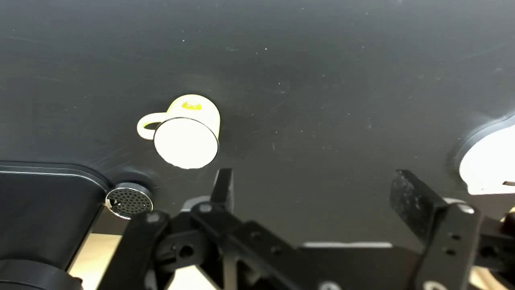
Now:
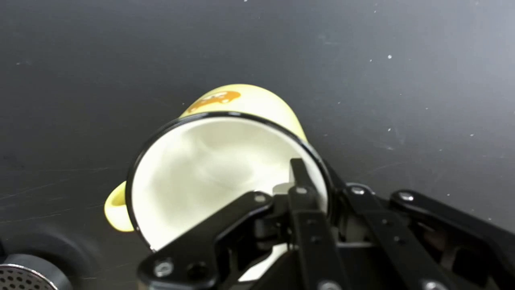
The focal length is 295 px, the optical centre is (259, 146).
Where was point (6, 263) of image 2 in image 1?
[117, 188]
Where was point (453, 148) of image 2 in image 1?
[316, 84]
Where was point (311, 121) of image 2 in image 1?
[238, 88]
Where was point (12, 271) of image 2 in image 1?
[121, 190]
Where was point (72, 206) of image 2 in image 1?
[136, 156]
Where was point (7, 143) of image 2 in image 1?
[95, 134]
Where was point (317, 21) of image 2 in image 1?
[223, 41]
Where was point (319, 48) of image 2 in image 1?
[229, 53]
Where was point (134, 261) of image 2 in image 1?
[175, 174]
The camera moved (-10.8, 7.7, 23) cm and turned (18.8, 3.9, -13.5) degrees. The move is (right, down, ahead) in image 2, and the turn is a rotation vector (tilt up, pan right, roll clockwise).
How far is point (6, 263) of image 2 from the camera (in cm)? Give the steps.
Match in image 1: (117, 188)
Lens distortion: small
Corrected for the turn = (117, 188) rotated by (-18.8, -3.9, 13.5) degrees = (58, 255)
Shift in x = 58 - 6 = 52 px
Pixels from centre = 58 - 259 = -201 px
Depth = (focal length · move right - pixels from centre · move ahead) / shift = (295 · (-10.8) - (-201) · 23) / 52 = (-3186 - (-4623)) / 52 = 1437 / 52 = 27.6 cm
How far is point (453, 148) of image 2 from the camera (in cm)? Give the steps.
Match in image 1: (316, 84)
Lens distortion: small
Corrected for the turn = (316, 84) rotated by (-18.8, -3.9, 13.5) degrees = (296, 194)
Shift in x = 296 - 453 = -157 px
Pixels from centre = 296 - 259 = 37 px
Depth = (focal length · move right - pixels from centre · move ahead) / shift = (295 · (-10.8) - 37 · 23) / (-157) = (-3186 - 851) / (-157) = -4037 / (-157) = 25.7 cm
